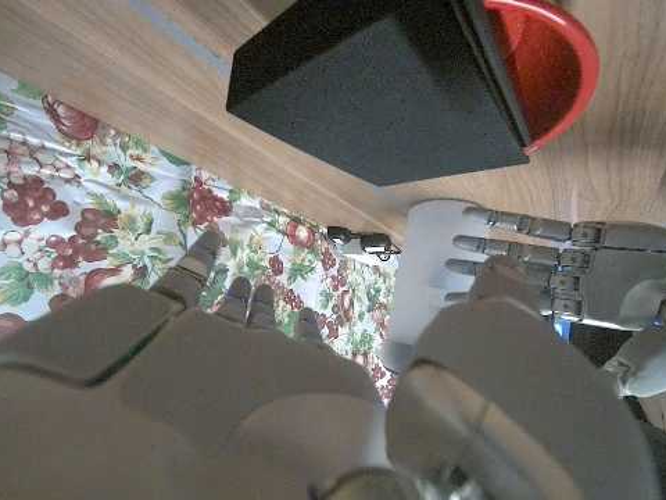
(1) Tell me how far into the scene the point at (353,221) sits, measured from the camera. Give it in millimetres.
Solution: roughly 715 millimetres
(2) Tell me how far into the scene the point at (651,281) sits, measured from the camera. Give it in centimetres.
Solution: roughly 27.0 centimetres
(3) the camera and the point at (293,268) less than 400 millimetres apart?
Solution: nope
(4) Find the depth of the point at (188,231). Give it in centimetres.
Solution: roughly 53.5 centimetres
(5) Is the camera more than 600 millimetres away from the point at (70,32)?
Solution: nope
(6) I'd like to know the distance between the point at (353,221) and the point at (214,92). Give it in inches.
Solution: roughly 16.8 inches
